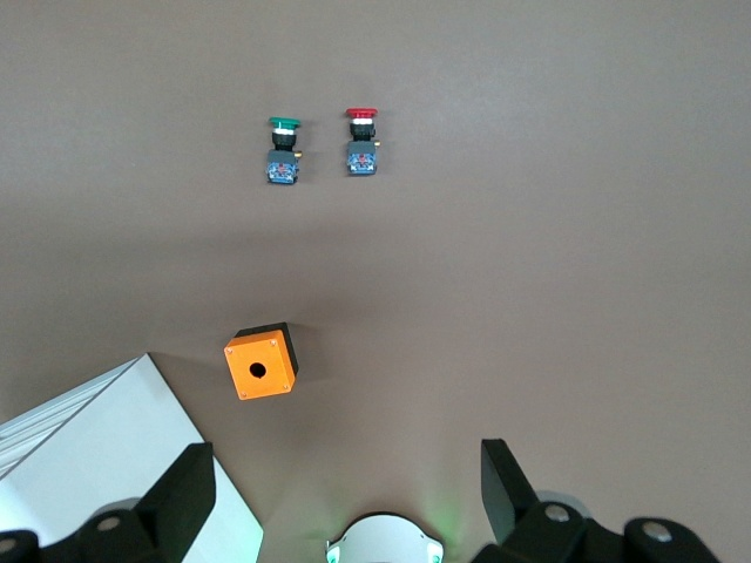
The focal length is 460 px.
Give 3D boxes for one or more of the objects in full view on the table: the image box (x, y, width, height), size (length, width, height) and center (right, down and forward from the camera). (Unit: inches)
1. orange box: [224, 323, 74, 77], [3.3, 3.2, 2.5], [-5.9, 4.0, 24.5] in

